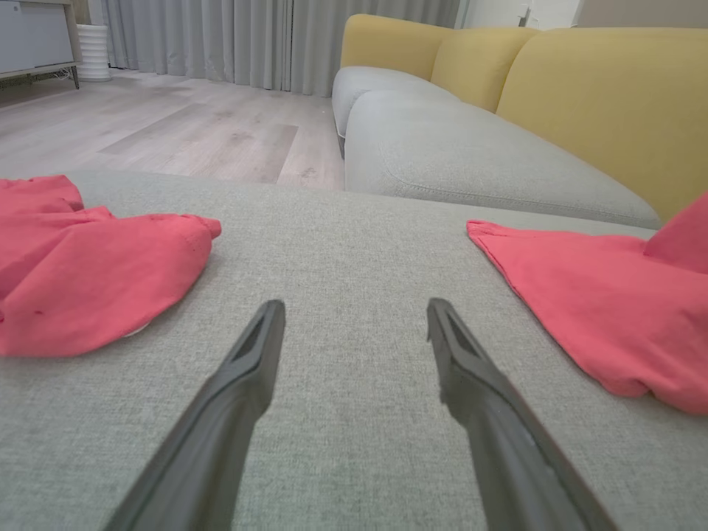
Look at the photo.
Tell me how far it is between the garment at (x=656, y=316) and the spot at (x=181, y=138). approximately 191.6 cm
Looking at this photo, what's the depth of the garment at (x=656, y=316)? approximately 19.2 cm
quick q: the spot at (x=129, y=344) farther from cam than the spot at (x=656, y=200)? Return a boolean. false
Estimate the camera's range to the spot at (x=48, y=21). approximately 197.0 cm
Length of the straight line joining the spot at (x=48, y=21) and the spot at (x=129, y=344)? approximately 278.4 cm
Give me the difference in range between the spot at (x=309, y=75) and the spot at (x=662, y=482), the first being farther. approximately 315.5 cm
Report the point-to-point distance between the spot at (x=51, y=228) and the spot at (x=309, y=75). approximately 353.3 cm
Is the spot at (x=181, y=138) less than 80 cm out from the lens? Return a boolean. false
